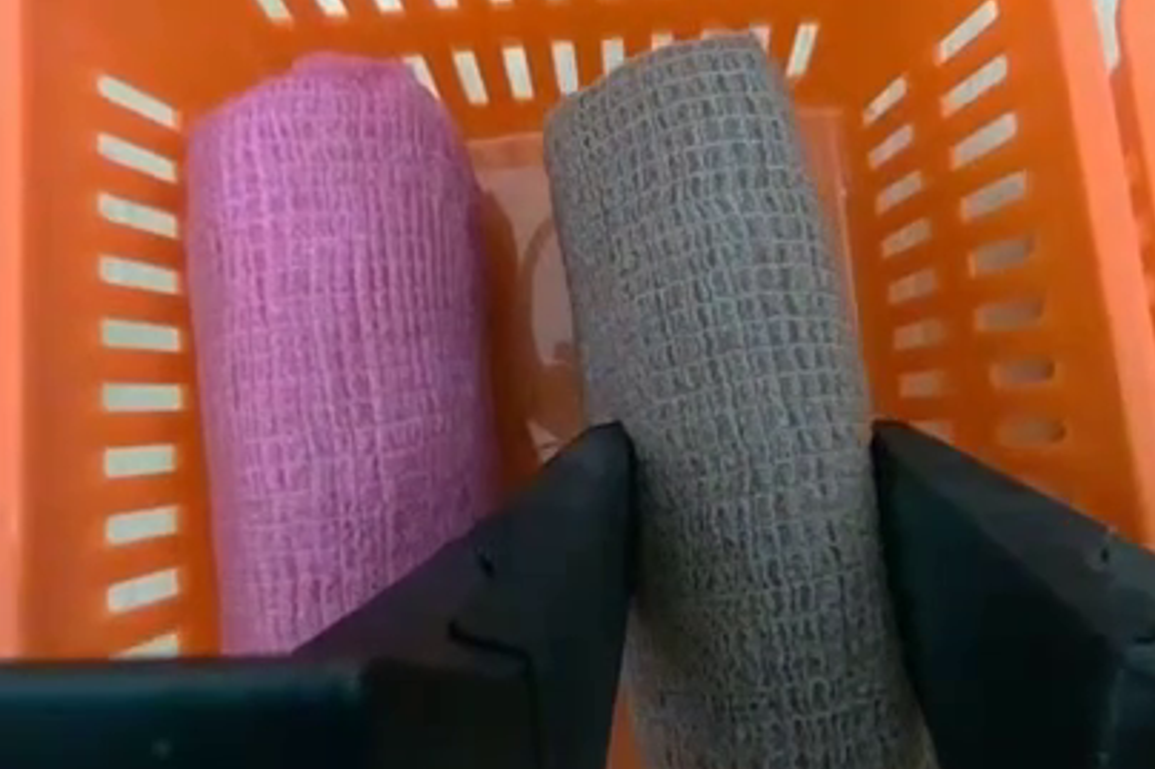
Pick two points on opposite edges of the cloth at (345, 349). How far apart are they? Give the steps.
Real span ≈ 3.1 cm
Edges: (198, 360), (481, 339)
Apparent span = √((481 - 198)² + (360 - 339)²) = 284 px
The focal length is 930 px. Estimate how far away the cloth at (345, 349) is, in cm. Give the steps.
Depth = focal length × real span / apparent span = 930 × 3.1 / 284 = 10.2 cm
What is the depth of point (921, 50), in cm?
12.2
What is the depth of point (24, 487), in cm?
8.4
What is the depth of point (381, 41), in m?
0.119
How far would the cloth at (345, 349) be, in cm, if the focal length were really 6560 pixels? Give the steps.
Depth = focal length × real span / apparent span = 6560 × 3.1 / 284 = 71.6 cm
